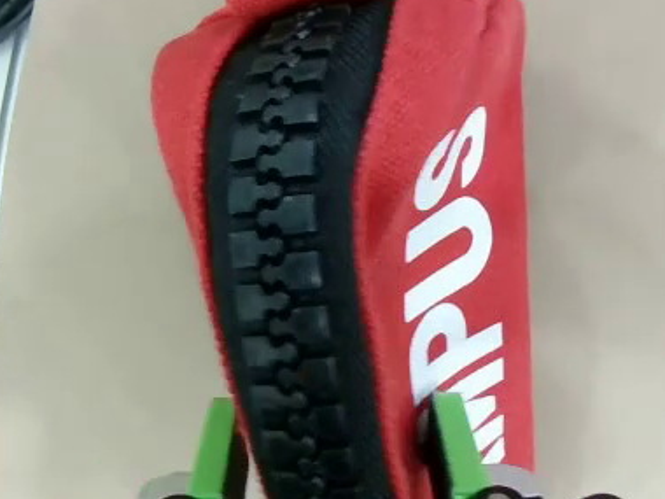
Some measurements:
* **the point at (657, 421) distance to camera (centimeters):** 20
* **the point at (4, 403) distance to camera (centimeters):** 23
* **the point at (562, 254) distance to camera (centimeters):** 19
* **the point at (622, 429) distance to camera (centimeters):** 21
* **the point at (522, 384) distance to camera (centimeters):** 17
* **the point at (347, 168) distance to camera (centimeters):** 8
